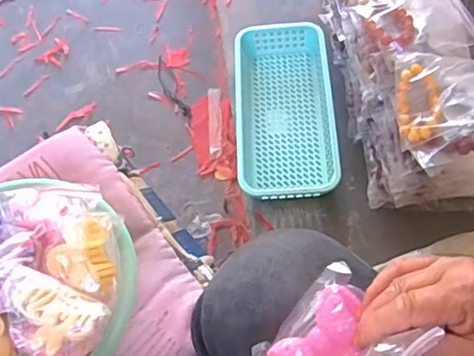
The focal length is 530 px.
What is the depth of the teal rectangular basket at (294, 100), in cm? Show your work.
Edges: (280, 23), (293, 199)
Real size ≈ 24.5 cm
Apparent size = √((293 − 280)² + (199 − 23)²) = 176 px
Depth = focal length × real size ÷ apparent size = 530 × 24.5 ÷ 176 = 73.8 cm
